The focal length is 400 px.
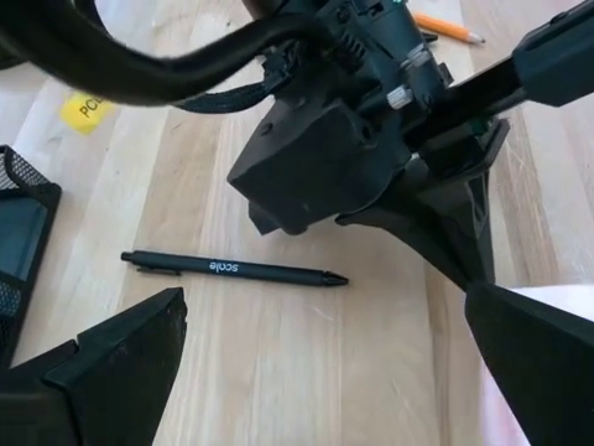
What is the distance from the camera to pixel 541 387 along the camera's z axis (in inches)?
3.14

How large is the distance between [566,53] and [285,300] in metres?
0.172

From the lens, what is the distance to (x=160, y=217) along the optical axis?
276 mm

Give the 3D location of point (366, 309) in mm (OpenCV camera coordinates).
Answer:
(39, 48, 223)

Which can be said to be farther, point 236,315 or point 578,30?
point 236,315

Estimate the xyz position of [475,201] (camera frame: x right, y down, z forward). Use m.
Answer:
(0.083, -0.010, 0.188)

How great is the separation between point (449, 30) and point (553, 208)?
164 millimetres

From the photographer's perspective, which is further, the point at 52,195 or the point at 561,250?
the point at 52,195

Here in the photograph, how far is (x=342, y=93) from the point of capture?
0.132 m

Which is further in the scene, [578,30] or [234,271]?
[234,271]

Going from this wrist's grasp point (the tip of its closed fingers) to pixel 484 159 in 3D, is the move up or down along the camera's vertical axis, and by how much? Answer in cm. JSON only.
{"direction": "up", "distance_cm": 4.5}

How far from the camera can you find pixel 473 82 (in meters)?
0.148

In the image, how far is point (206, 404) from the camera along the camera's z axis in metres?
0.212

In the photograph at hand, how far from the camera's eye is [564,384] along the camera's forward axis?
0.074 meters

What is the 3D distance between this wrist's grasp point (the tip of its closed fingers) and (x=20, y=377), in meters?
0.071

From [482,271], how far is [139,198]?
227mm

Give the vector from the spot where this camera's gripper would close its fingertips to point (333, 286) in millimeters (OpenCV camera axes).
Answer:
(13, 17, 123)

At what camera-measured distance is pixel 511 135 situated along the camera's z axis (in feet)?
0.857

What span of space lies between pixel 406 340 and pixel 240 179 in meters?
0.128

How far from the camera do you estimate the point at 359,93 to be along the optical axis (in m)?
0.135

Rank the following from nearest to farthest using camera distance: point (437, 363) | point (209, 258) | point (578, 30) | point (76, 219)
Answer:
point (578, 30)
point (437, 363)
point (209, 258)
point (76, 219)

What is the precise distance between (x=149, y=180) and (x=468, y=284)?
224mm

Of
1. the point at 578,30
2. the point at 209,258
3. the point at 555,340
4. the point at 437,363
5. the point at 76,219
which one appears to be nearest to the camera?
the point at 555,340

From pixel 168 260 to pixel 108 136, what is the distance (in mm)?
139

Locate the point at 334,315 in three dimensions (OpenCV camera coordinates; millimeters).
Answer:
(21, 52, 224)

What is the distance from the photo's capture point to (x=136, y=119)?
0.327 metres

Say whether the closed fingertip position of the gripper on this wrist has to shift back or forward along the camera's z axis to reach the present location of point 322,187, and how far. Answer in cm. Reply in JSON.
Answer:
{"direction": "forward", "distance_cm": 3.5}
